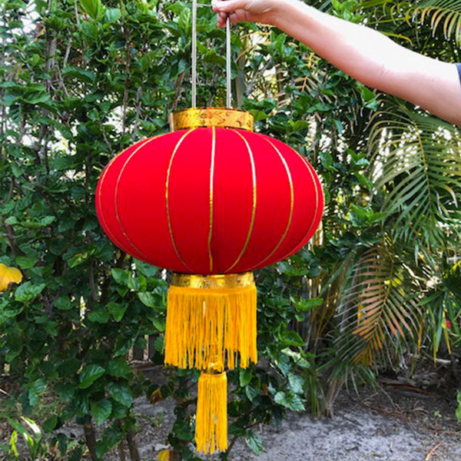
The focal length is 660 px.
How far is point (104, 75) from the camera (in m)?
1.480
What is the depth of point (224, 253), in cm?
104.7
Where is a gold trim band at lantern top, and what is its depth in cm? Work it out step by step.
Pixel: (210, 118)
Edge pixels: (170, 118), (253, 118)
Apparent size = 253 - 170 = 83 px
Physical size ≈ 14.1 cm
Distance from the camera = focal length × physical size / apparent size = 660 × 14.1 / 83 = 112.1 cm
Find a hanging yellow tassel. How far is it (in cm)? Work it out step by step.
Pixel: (211, 321)
Edge pixels: (186, 367), (237, 274)
Apparent size = √((237 - 186)² + (367 - 274)²) = 106 px
Physical size ≈ 18.5 cm
Distance from the camera = focal length × physical size / apparent size = 660 × 18.5 / 106 = 115.2 cm
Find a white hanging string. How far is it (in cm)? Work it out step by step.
Pixel: (228, 65)
Edge pixels: (227, 16), (229, 108)
Apparent size = √((229 - 227)² + (108 - 16)²) = 92 px
Physical size ≈ 15.6 cm
Distance from the camera = focal length × physical size / apparent size = 660 × 15.6 / 92 = 111.9 cm
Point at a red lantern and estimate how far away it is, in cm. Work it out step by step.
Pixel: (209, 228)
Edge pixels: (209, 108), (211, 452)
Apparent size = √((211 - 209)² + (452 - 108)²) = 344 px
Physical size ≈ 54.8 cm
Distance from the camera = focal length × physical size / apparent size = 660 × 54.8 / 344 = 105.1 cm
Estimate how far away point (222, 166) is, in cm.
100.4
